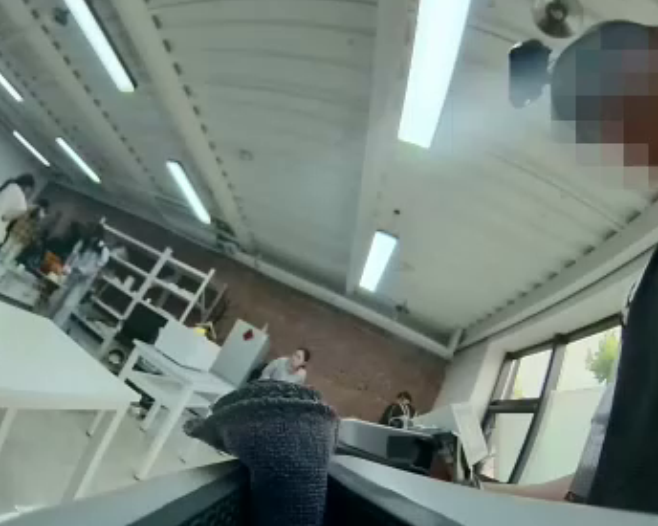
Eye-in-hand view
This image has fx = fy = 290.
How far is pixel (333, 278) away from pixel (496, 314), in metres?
2.798 m
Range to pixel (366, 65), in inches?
75.9 in
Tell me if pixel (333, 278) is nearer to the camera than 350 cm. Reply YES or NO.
NO
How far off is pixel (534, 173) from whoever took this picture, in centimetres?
198.1 cm
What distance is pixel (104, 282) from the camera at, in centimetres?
478.5 cm
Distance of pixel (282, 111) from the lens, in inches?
102.2 in
